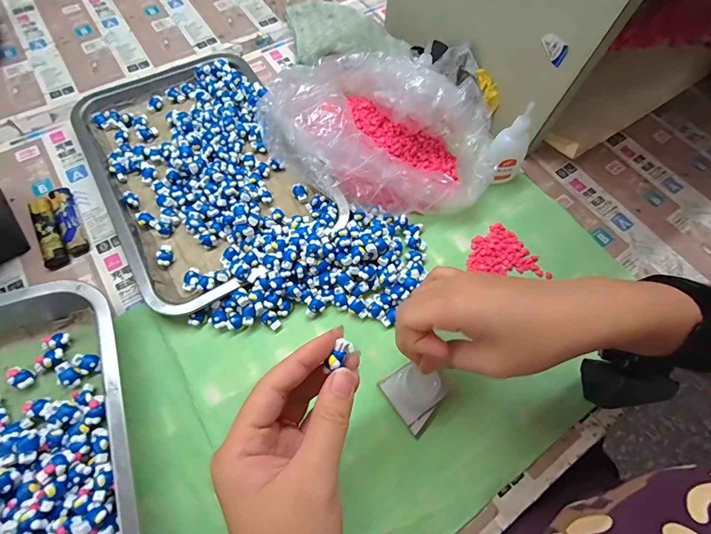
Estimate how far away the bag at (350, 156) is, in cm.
37.4
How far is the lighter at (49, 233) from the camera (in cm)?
35.5
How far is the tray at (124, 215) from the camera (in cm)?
38.8
